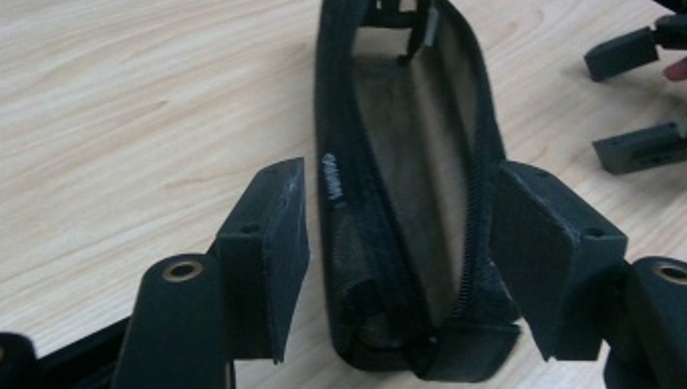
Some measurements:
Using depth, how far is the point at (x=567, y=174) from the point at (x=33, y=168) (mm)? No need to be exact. 284 mm
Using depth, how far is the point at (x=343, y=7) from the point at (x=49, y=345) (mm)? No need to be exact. 190 mm
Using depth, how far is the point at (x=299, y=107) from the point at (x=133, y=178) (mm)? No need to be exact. 98 mm
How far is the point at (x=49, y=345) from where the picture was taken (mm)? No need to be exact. 177 mm
